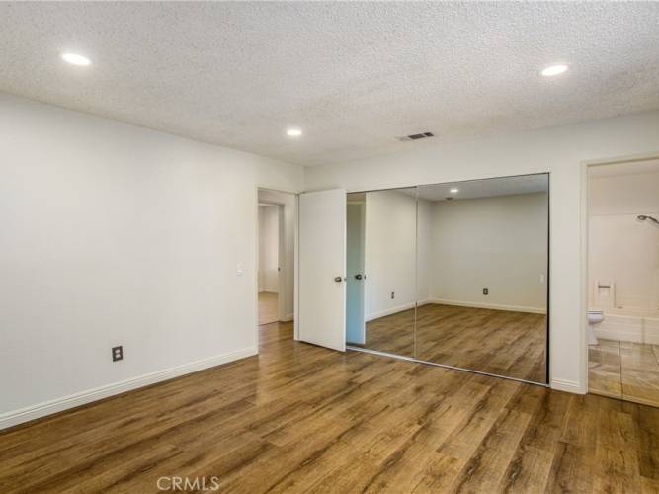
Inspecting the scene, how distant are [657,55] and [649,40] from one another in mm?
269

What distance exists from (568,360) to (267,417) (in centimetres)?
286

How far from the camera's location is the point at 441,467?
2.28m

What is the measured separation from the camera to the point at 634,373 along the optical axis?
396 cm

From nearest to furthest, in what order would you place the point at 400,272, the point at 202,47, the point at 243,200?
the point at 202,47 → the point at 243,200 → the point at 400,272

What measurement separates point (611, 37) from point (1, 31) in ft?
10.9

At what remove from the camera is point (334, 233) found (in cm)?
488

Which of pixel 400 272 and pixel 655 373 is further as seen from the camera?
pixel 400 272

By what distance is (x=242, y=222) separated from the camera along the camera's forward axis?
444cm

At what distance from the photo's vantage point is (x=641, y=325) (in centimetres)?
515

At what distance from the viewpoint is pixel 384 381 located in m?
3.73

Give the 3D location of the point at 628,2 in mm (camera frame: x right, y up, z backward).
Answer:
(1414, 1158, -1759)

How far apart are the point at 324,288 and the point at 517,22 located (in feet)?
12.1

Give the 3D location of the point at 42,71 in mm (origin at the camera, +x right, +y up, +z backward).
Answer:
(-1932, 1182, -2353)

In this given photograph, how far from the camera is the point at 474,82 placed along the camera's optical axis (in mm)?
2604

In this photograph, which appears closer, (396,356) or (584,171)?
(584,171)

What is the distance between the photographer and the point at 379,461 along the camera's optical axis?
2.33 meters

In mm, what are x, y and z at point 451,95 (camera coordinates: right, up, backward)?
(936, 1174, -2823)

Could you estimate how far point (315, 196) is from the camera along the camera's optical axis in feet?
16.7

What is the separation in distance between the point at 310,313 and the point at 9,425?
3.32 metres

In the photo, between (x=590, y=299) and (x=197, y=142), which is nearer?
(x=197, y=142)

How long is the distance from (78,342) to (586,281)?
4.62 meters

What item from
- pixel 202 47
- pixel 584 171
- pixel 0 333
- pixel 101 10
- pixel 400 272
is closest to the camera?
pixel 101 10
